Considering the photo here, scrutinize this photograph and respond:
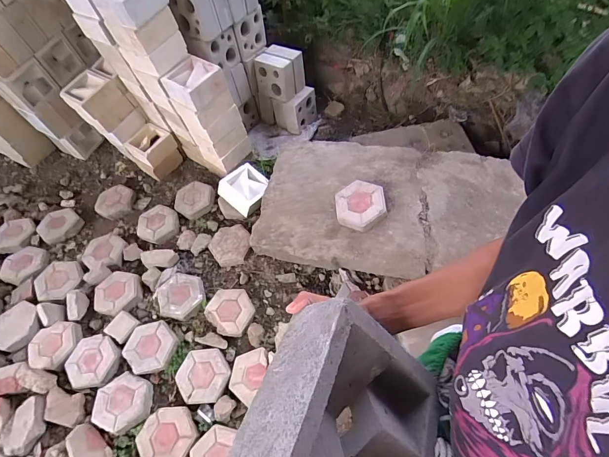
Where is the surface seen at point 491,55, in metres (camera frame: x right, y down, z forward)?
(0.824, -0.764, 1.508)

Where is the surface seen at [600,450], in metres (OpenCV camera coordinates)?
(0.161, 0.121, 0.185)

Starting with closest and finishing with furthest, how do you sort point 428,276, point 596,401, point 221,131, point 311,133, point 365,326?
point 596,401 → point 365,326 → point 428,276 → point 221,131 → point 311,133

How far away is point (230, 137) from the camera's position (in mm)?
1651

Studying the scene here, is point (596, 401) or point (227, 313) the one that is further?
point (227, 313)

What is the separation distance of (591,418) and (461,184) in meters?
1.307

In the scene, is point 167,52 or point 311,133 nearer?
point 167,52

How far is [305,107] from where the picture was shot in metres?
1.930

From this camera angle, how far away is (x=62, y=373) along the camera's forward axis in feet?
4.489

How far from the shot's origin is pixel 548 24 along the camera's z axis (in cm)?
135.2

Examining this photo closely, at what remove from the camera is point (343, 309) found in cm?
38.1

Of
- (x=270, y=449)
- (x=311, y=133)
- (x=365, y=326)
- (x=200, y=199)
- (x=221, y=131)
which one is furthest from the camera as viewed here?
(x=311, y=133)

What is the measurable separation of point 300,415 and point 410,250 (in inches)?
42.84

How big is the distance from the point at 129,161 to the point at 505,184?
1.935 metres

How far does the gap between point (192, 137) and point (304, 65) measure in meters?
0.745

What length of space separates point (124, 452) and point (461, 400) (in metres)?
1.343

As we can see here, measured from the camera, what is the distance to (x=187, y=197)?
1.735 metres

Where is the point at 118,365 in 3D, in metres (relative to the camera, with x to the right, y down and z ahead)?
(-0.758, 0.558, 1.384)

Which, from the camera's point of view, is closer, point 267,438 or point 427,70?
point 267,438

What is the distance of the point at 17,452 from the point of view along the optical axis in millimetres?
1192

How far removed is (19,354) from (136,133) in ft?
3.698

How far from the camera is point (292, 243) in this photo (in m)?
1.441

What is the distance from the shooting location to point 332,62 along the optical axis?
1987mm
